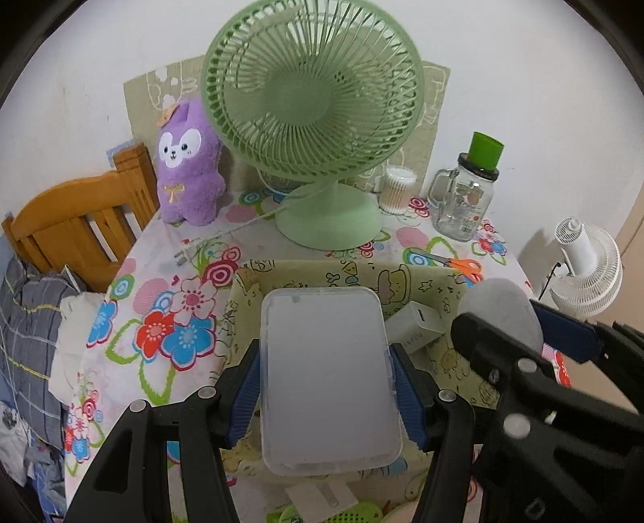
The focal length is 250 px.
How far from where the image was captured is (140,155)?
1.069 feet

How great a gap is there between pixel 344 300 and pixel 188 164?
0.347 meters

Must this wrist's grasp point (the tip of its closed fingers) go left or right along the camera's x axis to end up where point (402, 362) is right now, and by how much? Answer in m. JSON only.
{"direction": "right", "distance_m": 0.032}

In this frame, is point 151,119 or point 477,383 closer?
point 477,383

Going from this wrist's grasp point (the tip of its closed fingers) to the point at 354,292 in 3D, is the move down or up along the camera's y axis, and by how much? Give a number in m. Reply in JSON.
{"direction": "up", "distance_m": 0.030}

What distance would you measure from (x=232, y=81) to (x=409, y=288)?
24.9 cm

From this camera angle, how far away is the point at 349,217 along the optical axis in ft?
1.217

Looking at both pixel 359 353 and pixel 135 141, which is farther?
pixel 135 141

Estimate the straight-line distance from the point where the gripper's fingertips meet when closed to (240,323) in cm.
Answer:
7.5

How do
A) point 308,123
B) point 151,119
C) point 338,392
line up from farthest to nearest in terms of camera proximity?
1. point 151,119
2. point 308,123
3. point 338,392

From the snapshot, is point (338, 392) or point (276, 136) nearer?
point (338, 392)

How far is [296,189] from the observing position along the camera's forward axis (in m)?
0.454

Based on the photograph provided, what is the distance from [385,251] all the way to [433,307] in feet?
0.476

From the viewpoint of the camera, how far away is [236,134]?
20.8cm

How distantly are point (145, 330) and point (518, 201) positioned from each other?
807 mm

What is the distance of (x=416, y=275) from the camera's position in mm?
204

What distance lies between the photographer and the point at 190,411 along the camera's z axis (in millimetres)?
63

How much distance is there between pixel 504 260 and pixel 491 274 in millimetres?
65

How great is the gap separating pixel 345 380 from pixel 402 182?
0.363 metres

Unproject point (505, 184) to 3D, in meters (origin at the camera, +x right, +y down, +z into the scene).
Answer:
(0.430, -0.231, 0.443)

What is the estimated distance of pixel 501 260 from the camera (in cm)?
36.2

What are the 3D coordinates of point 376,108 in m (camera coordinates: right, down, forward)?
(0.044, -0.147, 0.170)

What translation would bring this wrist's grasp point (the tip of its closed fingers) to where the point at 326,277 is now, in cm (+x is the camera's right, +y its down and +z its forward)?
(0.1, -3.8, 7.2)

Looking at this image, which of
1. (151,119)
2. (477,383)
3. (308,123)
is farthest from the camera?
(151,119)

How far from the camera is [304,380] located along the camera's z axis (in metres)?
0.094

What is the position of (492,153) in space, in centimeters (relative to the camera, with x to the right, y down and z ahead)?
(24.2, -18.6, 26.2)

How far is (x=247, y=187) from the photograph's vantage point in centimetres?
44.9
